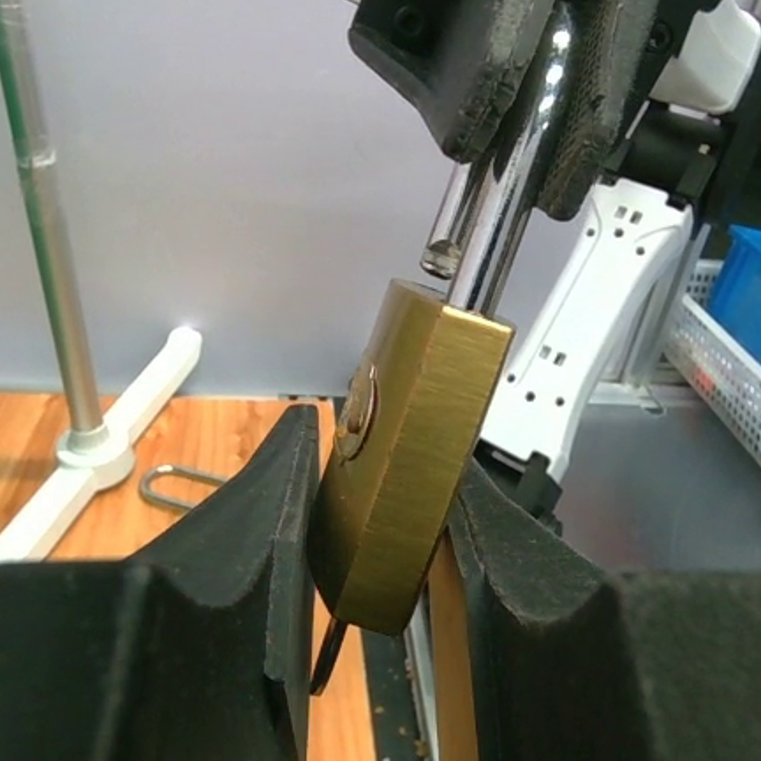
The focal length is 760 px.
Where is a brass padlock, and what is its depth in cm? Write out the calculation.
Pixel: (435, 347)
Opposite edges: (338, 620), (451, 307)
Size in pixels = sqrt((451 - 338)**2 + (620 - 307)**2) = 333 px
Physical size ~ 4.5 cm
Depth = focal length * physical size / size in pixels = 760 * 4.5 / 333 = 10.3 cm
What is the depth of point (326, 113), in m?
0.655
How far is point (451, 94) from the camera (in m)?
0.095
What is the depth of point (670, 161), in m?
0.477
